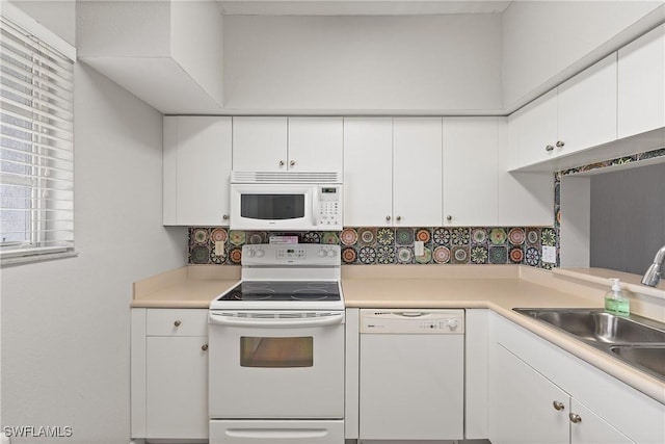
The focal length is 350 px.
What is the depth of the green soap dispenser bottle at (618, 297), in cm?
155.1
